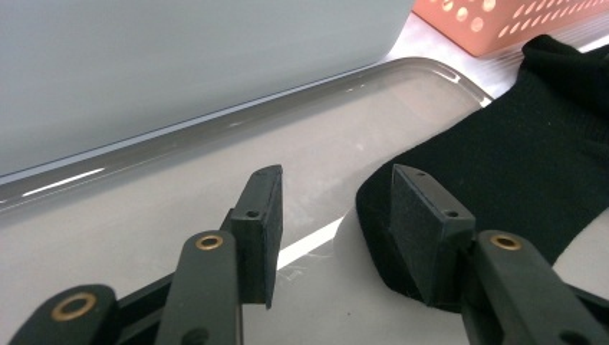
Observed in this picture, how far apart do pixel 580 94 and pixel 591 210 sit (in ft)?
0.30

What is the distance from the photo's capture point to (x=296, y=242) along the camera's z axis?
0.14 m

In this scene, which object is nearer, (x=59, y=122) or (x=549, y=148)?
(x=59, y=122)

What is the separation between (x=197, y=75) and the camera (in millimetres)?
142

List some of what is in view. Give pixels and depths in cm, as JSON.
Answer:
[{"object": "tray", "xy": [216, 209], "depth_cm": 13.9}]

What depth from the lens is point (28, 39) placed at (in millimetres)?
96

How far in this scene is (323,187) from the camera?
15.4 cm

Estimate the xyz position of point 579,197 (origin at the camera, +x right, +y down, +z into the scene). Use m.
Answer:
(0.146, 0.013, 0.165)

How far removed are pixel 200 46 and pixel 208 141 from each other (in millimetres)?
48

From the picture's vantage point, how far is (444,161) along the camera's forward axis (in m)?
0.17

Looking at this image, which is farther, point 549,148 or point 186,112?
point 549,148

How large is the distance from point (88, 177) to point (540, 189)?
0.736 ft

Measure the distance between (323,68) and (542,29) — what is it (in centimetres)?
21.7

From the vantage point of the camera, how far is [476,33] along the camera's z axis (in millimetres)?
235

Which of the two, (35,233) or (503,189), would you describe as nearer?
(35,233)

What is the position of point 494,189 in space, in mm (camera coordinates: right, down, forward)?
(99, 8, 162)

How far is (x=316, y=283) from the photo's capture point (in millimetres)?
126

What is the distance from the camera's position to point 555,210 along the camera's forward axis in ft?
0.52
